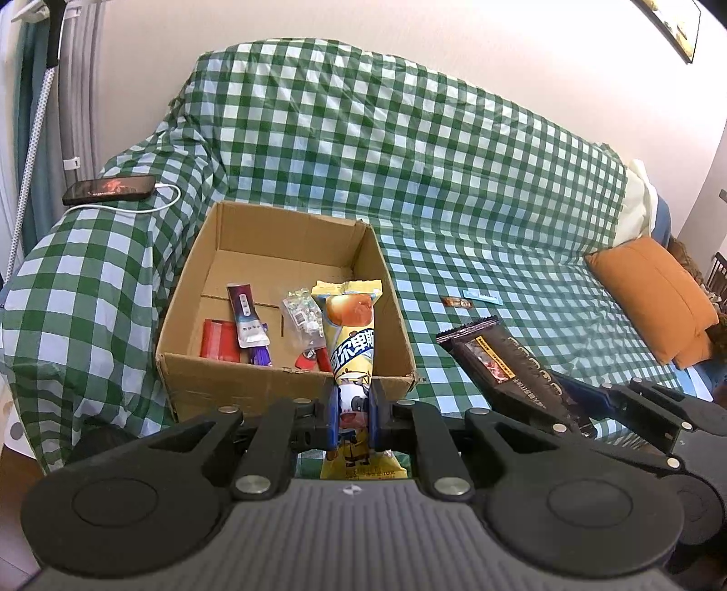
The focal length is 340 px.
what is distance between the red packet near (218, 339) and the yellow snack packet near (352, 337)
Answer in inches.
About 13 in, straight-line.
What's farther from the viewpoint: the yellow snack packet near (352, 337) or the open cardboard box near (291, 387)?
The open cardboard box, by depth.
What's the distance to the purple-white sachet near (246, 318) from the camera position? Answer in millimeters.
Maybe 457 mm.
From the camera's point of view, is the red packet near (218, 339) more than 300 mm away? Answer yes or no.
Yes
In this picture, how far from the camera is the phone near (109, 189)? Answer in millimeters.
Roughly 410 mm.
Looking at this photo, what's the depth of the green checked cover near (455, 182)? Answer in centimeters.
Estimated at 85 cm.
